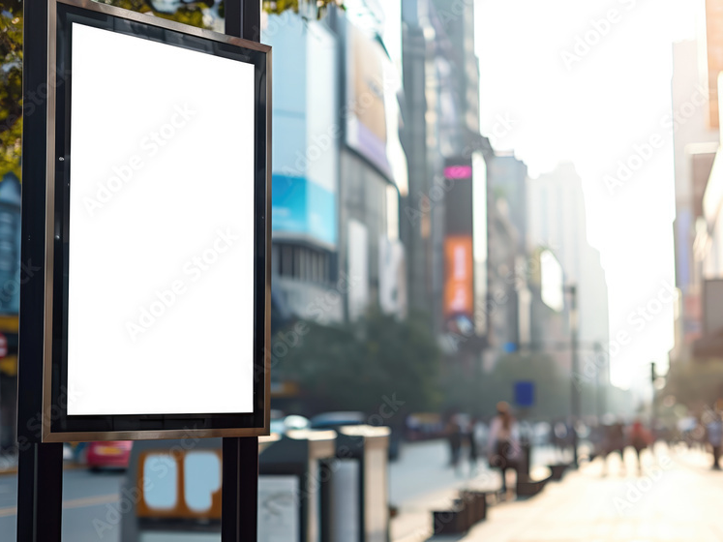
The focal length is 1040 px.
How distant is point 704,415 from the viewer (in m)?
66.2

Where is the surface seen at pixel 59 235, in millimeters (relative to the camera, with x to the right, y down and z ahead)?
(-1072, -126, 3717)

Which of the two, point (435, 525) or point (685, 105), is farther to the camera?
point (685, 105)

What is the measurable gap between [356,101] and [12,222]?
40.3m

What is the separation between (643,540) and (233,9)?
9.87 m

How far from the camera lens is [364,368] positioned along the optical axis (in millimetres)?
61900

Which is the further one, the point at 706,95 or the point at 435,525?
the point at 706,95

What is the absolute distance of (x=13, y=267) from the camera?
42.1 meters

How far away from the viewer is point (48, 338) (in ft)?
12.0

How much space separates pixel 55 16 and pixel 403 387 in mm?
61727

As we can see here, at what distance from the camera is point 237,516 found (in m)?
4.21

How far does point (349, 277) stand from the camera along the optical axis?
77.0m

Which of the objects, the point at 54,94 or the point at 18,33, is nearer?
the point at 54,94

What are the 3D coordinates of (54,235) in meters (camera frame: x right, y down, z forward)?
(-1.08, -0.12, 3.70)

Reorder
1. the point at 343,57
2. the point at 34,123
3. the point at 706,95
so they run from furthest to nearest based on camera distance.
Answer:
the point at 343,57 > the point at 706,95 > the point at 34,123

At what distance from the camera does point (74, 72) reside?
3830 millimetres

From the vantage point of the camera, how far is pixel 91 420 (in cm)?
379

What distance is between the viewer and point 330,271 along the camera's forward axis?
235 feet

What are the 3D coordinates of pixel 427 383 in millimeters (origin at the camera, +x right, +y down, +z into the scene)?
(4219, 7222, 66275)

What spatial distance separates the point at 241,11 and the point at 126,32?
1.98 ft

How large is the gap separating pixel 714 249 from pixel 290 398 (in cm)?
2853

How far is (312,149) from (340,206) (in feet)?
20.8

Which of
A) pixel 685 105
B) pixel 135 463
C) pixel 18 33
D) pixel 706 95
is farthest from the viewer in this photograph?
pixel 706 95
